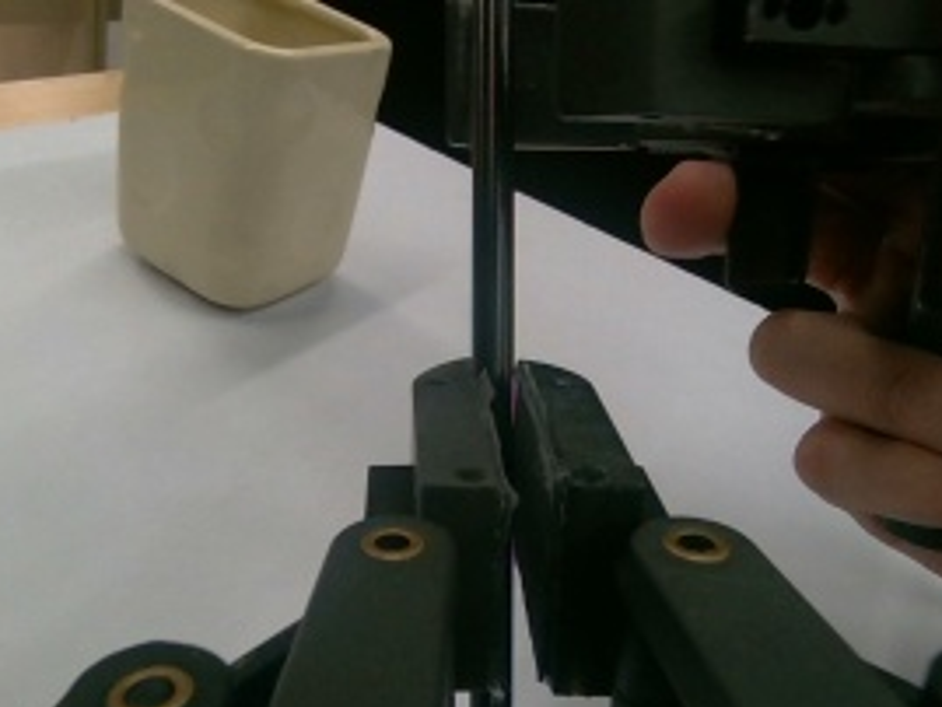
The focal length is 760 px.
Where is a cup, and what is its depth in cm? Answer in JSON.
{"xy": [253, 82], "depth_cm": 25.7}
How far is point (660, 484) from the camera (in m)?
0.306
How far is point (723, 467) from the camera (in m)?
0.326
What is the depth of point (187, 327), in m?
0.305
